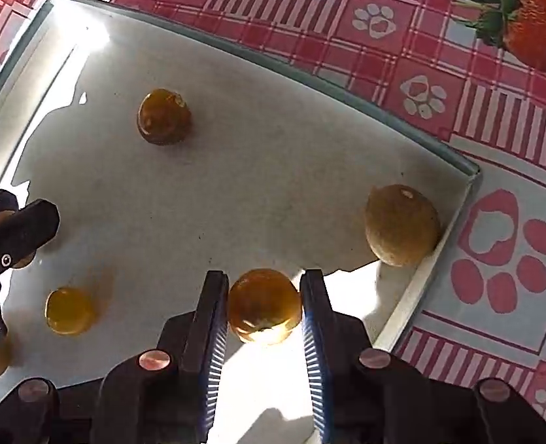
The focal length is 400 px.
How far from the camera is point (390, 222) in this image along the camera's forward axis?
124mm

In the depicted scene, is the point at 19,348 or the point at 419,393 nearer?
the point at 419,393

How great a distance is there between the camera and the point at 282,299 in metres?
0.117

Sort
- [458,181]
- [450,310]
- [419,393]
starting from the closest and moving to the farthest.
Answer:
[419,393] < [458,181] < [450,310]

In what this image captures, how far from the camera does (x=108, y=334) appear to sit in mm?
160

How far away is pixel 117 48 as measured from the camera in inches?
7.04

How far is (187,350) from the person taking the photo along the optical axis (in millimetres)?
86

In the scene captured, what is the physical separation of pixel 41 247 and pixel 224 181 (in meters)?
0.100

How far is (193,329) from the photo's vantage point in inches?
3.68

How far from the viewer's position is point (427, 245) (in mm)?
120

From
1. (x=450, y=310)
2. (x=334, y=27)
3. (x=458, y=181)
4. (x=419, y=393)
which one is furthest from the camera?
(x=334, y=27)

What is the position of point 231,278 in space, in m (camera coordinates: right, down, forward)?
(-0.016, 0.022, 0.152)

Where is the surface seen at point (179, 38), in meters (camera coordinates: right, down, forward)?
(-0.036, -0.070, 0.140)

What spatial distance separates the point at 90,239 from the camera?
0.551 ft

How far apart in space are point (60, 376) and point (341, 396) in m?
0.149

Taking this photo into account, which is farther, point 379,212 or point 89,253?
point 89,253

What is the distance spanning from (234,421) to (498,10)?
0.681 ft

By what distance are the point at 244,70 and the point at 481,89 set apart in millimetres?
96

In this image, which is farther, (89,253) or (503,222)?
(89,253)

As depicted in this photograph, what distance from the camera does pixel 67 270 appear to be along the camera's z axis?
0.554 feet

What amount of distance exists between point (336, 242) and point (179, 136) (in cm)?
7.4

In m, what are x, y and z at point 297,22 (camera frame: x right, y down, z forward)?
(0.012, -0.088, 0.162)

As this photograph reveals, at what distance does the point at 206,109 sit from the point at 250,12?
53 millimetres
